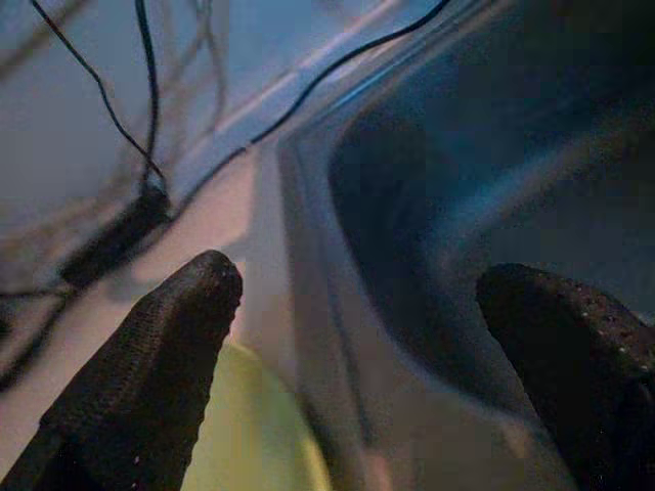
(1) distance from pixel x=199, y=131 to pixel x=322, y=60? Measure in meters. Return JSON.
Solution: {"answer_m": 0.157}
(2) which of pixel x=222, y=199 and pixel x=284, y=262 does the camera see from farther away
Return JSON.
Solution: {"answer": "pixel x=222, y=199"}
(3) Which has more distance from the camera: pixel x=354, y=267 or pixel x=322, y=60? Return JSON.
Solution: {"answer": "pixel x=322, y=60"}
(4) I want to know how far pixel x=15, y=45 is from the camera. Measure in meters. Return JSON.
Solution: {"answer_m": 0.375}
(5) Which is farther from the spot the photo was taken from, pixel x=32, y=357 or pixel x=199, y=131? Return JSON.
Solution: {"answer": "pixel x=199, y=131"}
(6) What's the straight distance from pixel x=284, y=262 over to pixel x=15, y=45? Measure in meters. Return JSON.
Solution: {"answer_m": 0.345}
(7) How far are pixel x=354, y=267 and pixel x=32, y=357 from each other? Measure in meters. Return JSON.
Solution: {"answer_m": 0.356}
